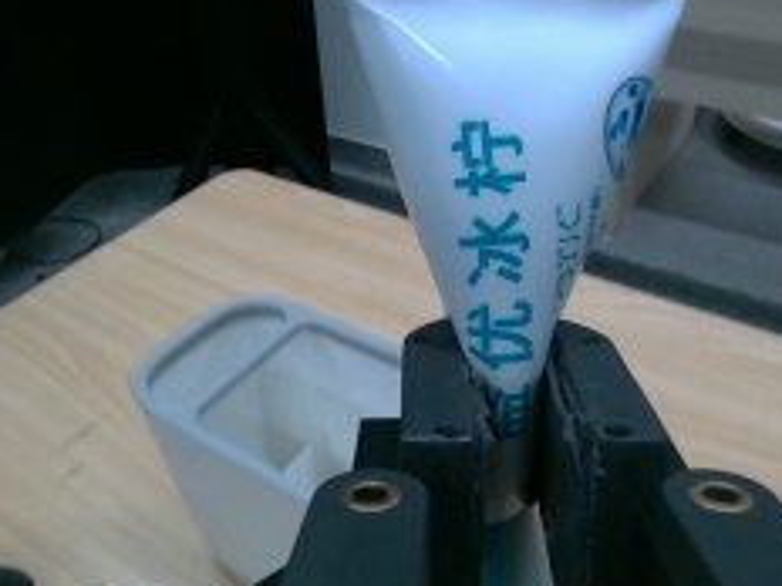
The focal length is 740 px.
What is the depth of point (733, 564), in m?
0.06
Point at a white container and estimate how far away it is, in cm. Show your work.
Pixel: (261, 382)
Opposite edges: (186, 496), (323, 317)
Apparent size = sqrt((323 - 186)^2 + (496 - 317)^2) = 225 px
Actual size ≈ 9.3 cm
Depth = focal length * actual size / apparent size = 740 * 9.3 / 225 = 30.6 cm
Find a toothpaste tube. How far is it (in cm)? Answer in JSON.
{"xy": [514, 21], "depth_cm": 7.4}
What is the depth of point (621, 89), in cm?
7.7
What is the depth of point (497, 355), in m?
0.09
